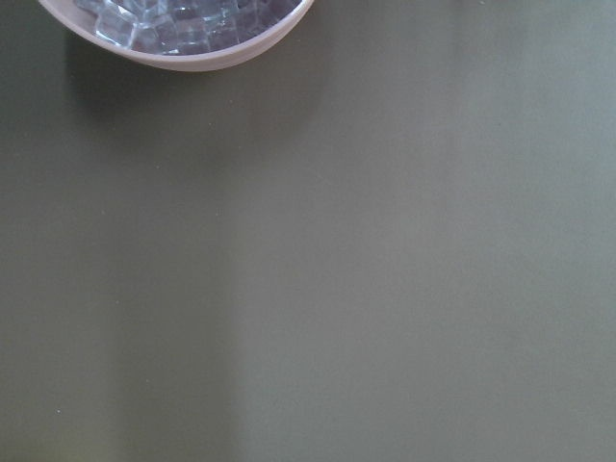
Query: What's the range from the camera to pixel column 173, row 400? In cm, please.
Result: Roughly 34.2 cm from the viewpoint.
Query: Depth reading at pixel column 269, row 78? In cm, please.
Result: I'd estimate 34.2 cm.
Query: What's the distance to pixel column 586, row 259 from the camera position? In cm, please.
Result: That's 35.4 cm.
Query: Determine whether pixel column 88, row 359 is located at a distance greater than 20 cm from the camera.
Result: Yes.
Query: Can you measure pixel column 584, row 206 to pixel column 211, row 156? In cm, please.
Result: 29.7 cm or so.
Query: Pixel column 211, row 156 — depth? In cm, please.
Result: That's 34.1 cm.
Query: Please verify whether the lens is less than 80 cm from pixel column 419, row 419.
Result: Yes.
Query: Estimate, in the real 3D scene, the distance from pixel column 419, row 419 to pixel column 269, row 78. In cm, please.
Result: About 29.0 cm.
